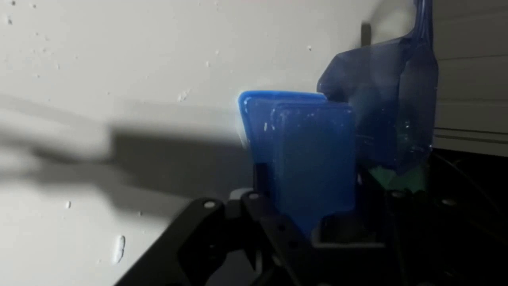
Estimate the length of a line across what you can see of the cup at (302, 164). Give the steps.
True size ~ 5.4 cm
Edges: (255, 165), (355, 163)
Size in the image = sqrt((355 - 255)**2 + (165 - 163)**2) = 100 px
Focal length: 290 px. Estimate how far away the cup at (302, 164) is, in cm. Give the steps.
Depth = focal length * true size / size in the image = 290 * 5.4 / 100 = 15.7 cm
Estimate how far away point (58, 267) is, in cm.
12.6
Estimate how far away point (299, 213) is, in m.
0.15
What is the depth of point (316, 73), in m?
0.22
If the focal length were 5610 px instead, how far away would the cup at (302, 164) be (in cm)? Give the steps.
Depth = focal length * true size / size in the image = 5610 * 5.4 / 100 = 302.9 cm
